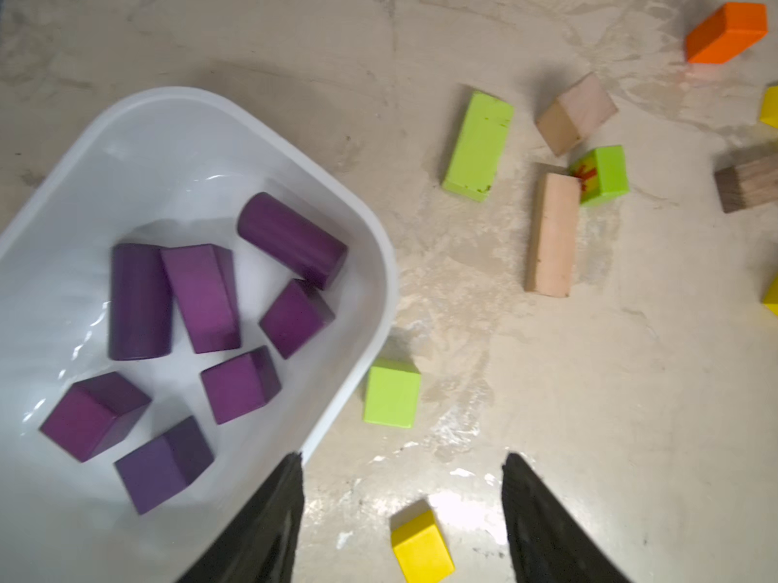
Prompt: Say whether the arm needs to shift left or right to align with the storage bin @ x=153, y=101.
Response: Left

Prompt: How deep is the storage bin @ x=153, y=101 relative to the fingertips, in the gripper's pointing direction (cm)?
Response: 10.4 cm

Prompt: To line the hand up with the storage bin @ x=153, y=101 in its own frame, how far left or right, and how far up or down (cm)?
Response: Left by 11.2 cm, up by 9.0 cm

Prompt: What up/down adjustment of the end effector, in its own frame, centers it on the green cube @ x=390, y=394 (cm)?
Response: Down by 4.7 cm

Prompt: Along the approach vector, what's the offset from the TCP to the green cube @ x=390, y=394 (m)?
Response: 0.075 m

